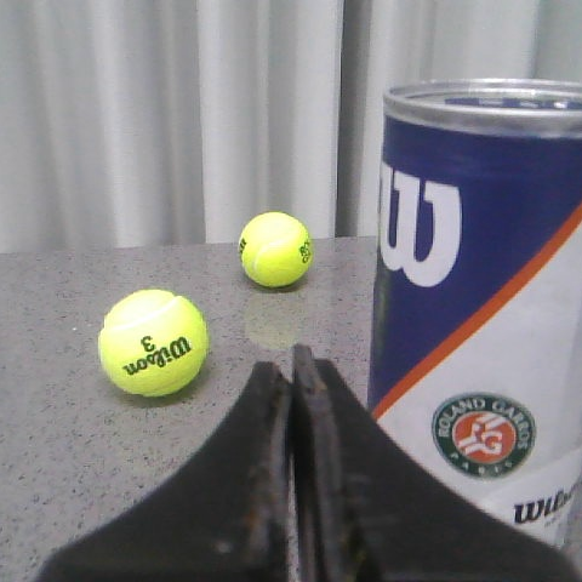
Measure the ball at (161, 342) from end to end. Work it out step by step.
Real size ≈ 6.6 cm
Opposite edges: (98, 342), (207, 342)
Size in the image = 207 - 98 = 109 px
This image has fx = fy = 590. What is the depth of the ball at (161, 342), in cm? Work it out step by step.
Depth = focal length × real size / size in the image = 590 × 6.6 / 109 = 35.7 cm
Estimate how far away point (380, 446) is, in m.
0.084
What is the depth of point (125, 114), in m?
0.583
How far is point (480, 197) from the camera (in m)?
0.149
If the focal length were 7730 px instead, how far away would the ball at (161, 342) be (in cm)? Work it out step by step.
Depth = focal length × real size / size in the image = 7730 × 6.6 / 109 = 468.1 cm
